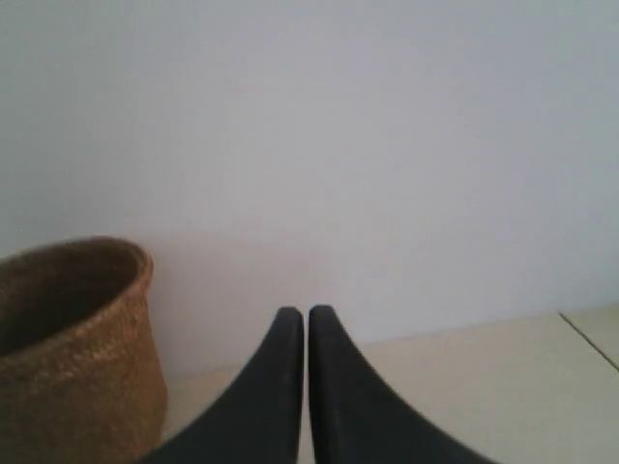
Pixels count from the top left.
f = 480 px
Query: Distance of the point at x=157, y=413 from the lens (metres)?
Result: ~0.548 metres
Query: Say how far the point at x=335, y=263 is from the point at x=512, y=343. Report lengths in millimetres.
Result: ~261 millimetres
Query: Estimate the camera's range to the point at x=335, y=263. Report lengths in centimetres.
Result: ~63.1 centimetres
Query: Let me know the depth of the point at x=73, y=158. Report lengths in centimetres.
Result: ~55.1 centimetres
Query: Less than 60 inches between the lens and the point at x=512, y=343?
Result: yes
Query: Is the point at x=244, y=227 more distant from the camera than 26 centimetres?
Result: yes
